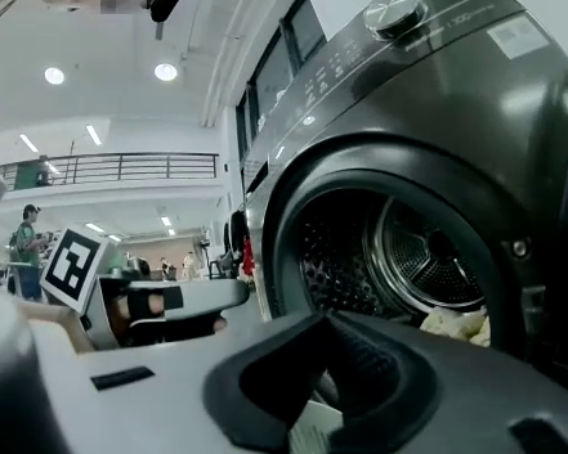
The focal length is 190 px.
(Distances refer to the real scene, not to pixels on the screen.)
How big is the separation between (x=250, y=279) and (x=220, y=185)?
3.007 m

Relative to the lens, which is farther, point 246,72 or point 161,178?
point 161,178

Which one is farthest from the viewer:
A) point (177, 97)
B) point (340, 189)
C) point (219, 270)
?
point (177, 97)

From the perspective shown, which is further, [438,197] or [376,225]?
[376,225]

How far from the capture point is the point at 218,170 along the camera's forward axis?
519.0 cm

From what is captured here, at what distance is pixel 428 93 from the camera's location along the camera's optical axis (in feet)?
0.345

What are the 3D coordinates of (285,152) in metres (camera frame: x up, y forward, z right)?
(0.117, 0.293, 0.000)

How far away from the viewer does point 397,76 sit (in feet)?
0.406

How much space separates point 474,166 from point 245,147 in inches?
186.38

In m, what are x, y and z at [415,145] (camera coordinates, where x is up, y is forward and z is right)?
(0.069, 0.130, 0.108)

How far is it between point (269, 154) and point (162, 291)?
279mm

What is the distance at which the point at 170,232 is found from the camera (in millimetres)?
5216

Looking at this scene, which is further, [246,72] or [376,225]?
[246,72]

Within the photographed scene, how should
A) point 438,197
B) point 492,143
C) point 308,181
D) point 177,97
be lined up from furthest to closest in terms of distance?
point 177,97 → point 308,181 → point 438,197 → point 492,143

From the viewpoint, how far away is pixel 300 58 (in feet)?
7.463

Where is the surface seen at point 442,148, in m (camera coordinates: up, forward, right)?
(0.058, 0.106, 0.115)

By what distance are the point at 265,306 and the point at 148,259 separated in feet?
18.663

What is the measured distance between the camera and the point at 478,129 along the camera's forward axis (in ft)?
0.265

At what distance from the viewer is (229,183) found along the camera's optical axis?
167.89 inches

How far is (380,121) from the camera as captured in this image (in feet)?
0.480

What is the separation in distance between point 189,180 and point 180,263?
2184 millimetres

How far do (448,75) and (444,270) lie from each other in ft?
1.949

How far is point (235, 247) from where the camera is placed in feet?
10.549
